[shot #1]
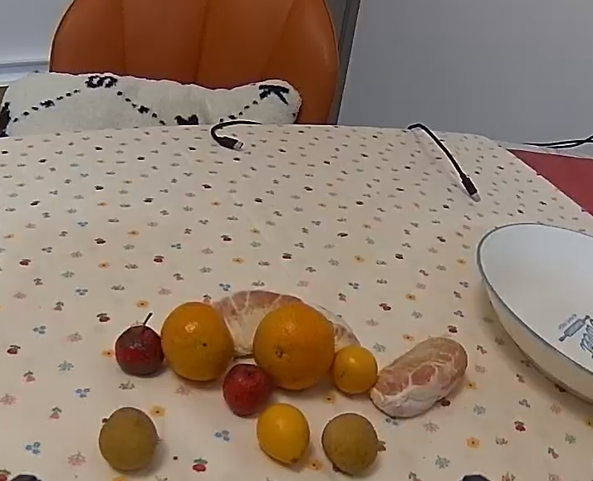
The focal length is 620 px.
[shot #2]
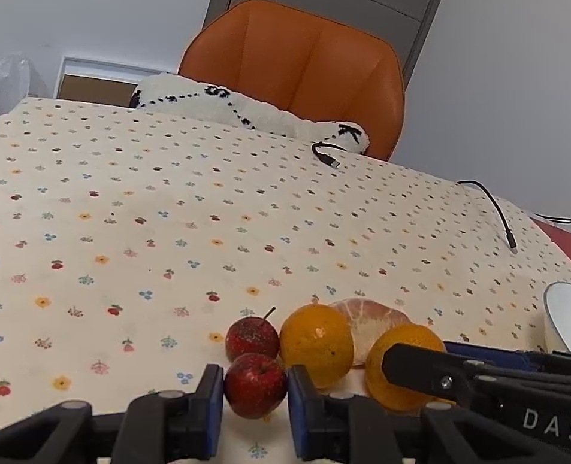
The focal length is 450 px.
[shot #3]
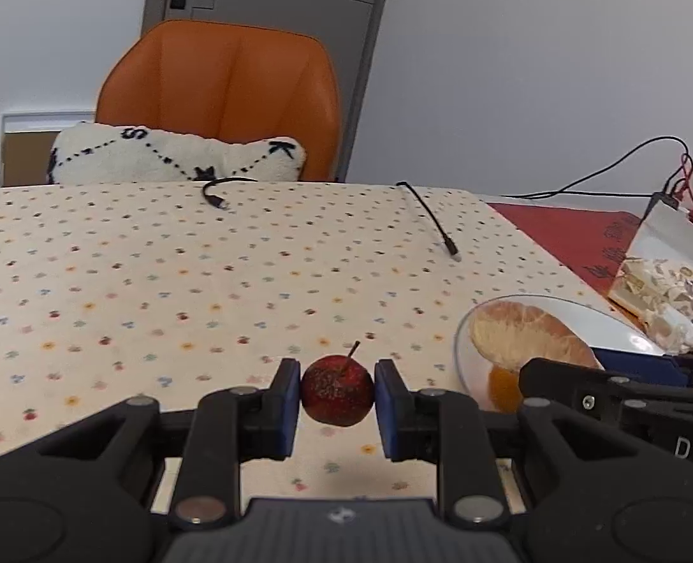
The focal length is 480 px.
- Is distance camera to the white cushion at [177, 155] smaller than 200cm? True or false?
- True.
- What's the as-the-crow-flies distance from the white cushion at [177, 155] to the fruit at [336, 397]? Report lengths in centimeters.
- 74.8cm or so.
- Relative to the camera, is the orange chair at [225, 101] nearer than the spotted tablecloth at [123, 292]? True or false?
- False.
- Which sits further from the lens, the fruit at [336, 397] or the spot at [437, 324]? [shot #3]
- The spot at [437, 324], by depth.
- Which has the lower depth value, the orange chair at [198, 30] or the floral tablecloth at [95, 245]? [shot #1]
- I'd say the floral tablecloth.
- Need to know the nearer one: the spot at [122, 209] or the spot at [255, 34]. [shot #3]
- The spot at [122, 209], it seems.
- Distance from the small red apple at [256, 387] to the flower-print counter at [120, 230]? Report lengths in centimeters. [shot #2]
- Just about 16.5cm.
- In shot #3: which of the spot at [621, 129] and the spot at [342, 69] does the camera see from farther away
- Looks like the spot at [342, 69].
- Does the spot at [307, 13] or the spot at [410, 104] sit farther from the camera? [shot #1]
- The spot at [410, 104] is deeper.
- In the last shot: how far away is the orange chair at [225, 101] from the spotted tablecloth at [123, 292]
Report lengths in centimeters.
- Roughly 67.9cm.
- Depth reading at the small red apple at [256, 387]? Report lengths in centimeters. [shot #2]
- The small red apple at [256, 387] sits about 14.1cm away.
